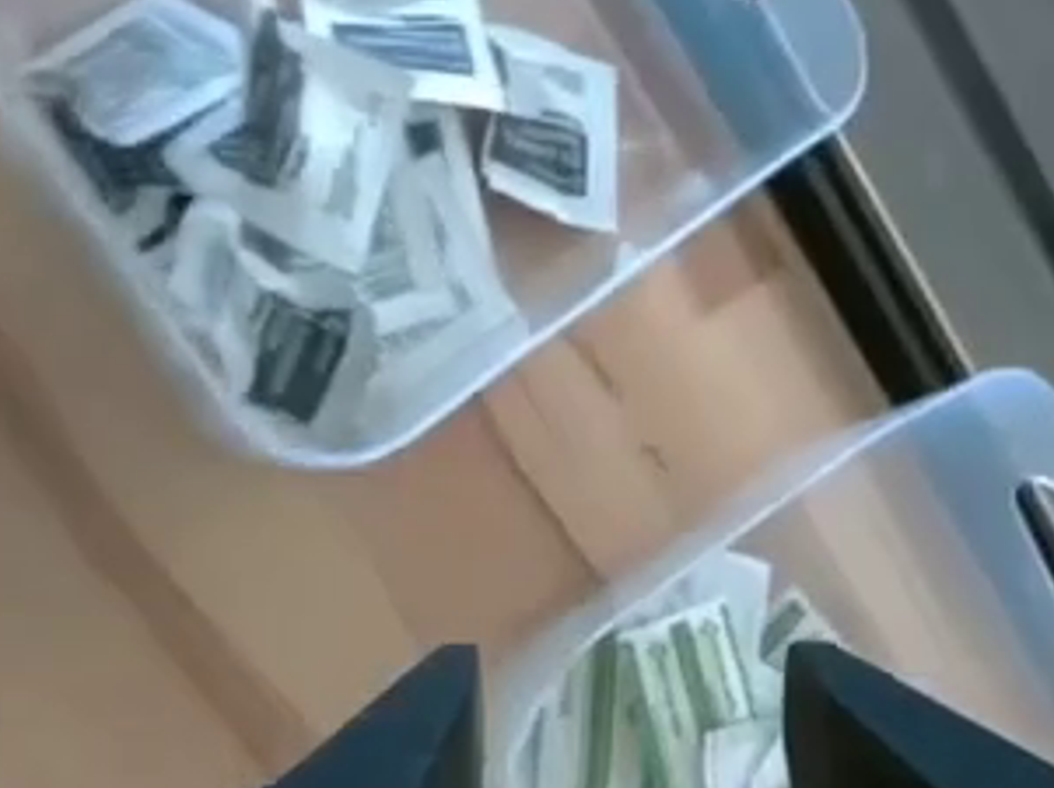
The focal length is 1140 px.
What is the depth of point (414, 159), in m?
0.287
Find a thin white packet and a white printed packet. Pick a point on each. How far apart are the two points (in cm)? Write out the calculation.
Thin white packet: pixel (551, 138), depth ~ 33.4 cm
White printed packet: pixel (148, 64), depth ~ 27.8 cm
Gap across the image ~ 9.9 cm
Depth gap = 33.4 - 27.8 = 5.6 cm
Total distance = sqrt(gap across the image**2 + depth gap**2) = sqrt(9.9**2 + 5.6**2) = 11.4 cm
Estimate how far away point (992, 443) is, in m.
0.333
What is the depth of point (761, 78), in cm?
33.0
